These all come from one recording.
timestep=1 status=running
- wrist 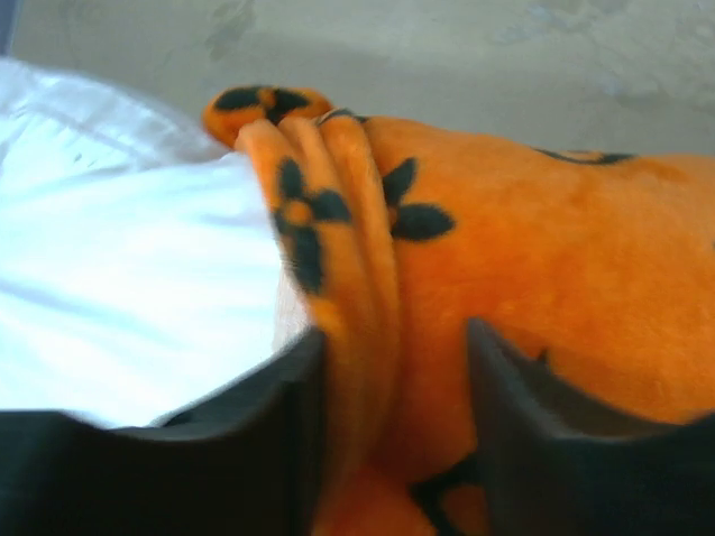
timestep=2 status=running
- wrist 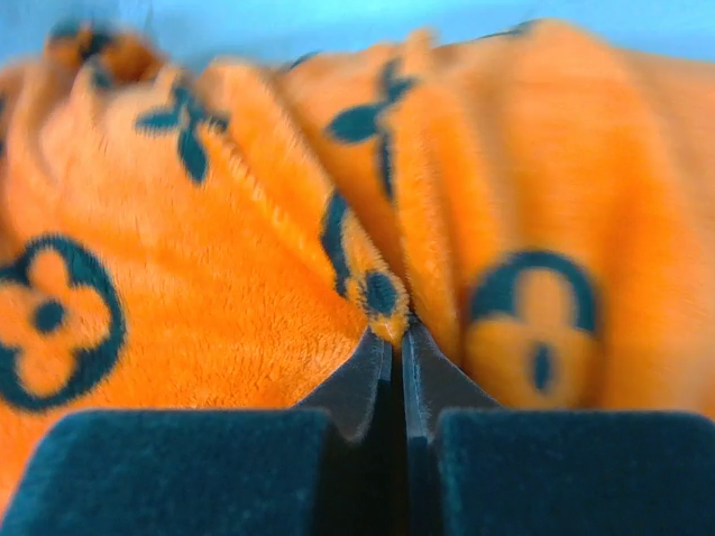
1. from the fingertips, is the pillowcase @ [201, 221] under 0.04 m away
nope
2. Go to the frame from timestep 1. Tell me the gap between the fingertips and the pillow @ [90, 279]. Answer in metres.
0.138 m
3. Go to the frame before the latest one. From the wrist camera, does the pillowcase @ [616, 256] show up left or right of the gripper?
right
